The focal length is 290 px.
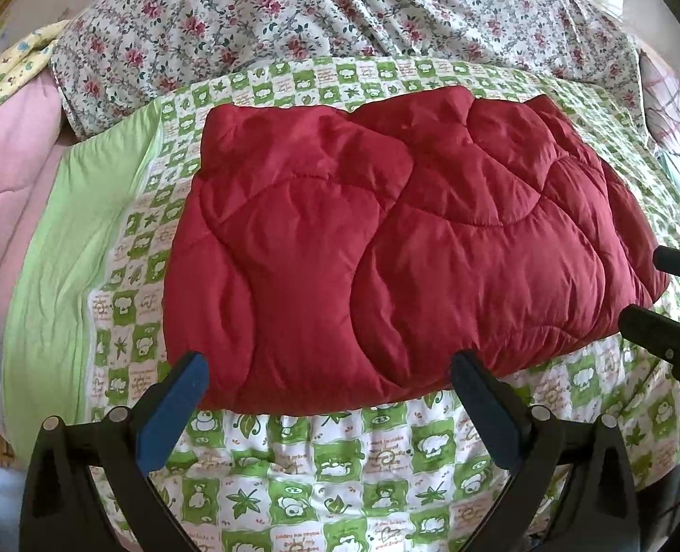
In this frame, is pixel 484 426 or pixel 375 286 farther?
pixel 375 286

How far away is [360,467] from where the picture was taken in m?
0.199

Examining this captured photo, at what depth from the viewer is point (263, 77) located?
0.425m

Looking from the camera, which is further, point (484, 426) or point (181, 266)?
point (181, 266)

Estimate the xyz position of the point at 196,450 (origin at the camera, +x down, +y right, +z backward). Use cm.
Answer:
(15.4, -12.4, -19.5)

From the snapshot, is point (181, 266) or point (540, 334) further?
point (181, 266)

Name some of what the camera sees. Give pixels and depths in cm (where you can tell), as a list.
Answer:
- green-and-white cartoon-print sheet (367,472): 19.7 cm
- rose-patterned floral quilt (344,16)
- pink blanket (4,161)

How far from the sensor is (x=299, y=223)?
0.635 feet

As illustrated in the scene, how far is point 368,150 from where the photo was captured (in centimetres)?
22.6

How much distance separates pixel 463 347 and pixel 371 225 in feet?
0.323

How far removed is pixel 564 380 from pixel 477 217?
0.574 ft

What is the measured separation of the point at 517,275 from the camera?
0.524 feet

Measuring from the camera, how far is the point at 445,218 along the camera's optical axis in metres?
0.182

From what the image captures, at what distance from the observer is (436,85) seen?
1.417 ft

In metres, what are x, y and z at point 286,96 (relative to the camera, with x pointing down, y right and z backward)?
(-0.325, -0.095, -0.440)

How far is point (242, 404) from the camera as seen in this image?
0.581 ft

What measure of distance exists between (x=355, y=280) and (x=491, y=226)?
0.101 metres

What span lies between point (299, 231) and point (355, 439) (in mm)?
169
